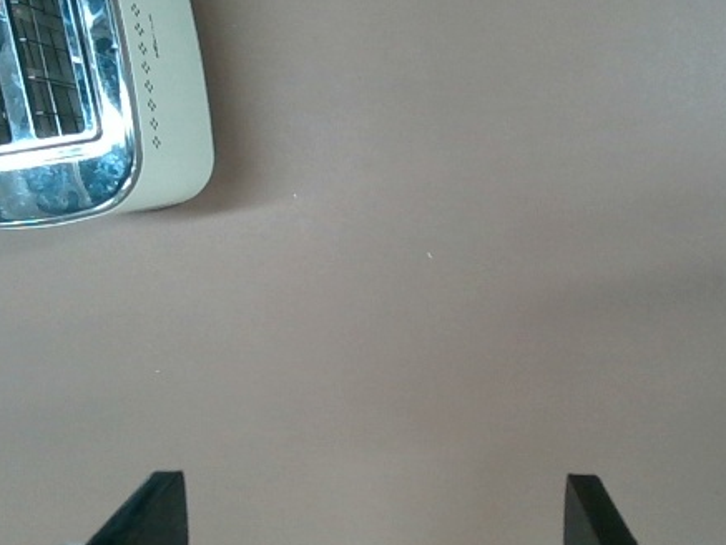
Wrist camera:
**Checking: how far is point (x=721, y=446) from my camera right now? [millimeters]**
I'd estimate 605 mm.

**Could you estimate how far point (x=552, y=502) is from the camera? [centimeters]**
Close to 63.2 cm.

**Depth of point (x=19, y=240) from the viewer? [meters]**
Point (x=19, y=240) sits about 0.650 m away.

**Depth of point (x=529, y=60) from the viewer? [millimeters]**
Roughly 572 mm from the viewpoint.

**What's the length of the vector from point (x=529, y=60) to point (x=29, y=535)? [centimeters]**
About 69.5 cm apart.

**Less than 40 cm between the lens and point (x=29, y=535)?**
no

